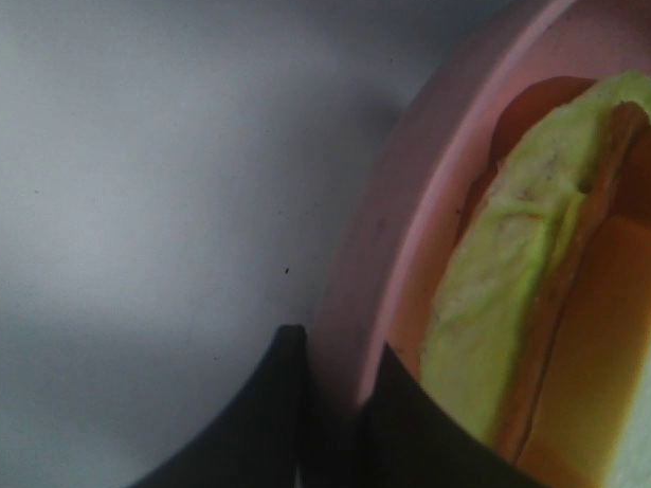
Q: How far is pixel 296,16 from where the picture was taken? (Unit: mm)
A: 219 mm
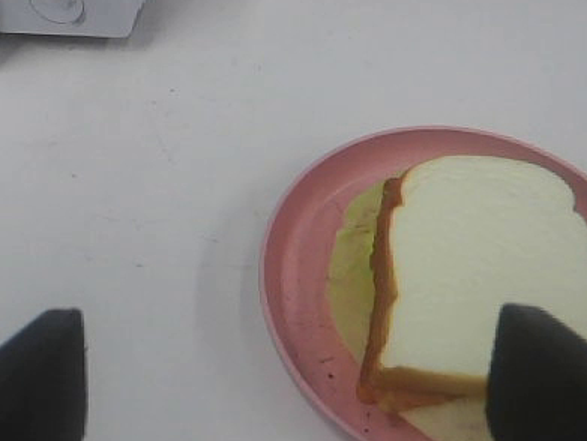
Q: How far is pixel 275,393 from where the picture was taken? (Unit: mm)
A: 380 mm
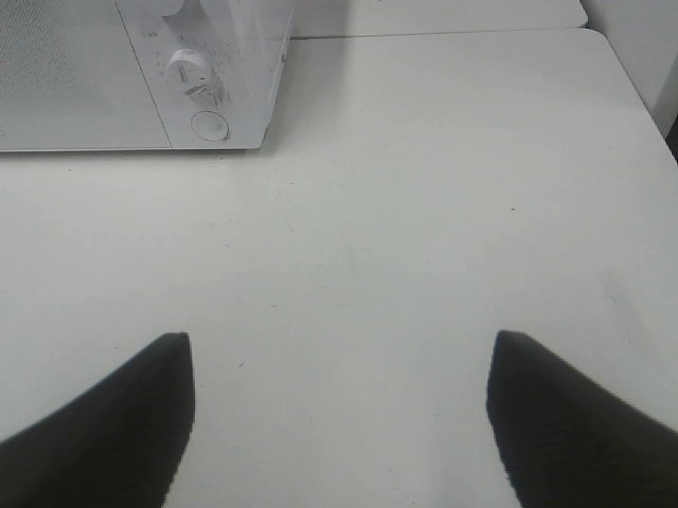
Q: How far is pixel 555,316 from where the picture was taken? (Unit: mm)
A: 402 mm
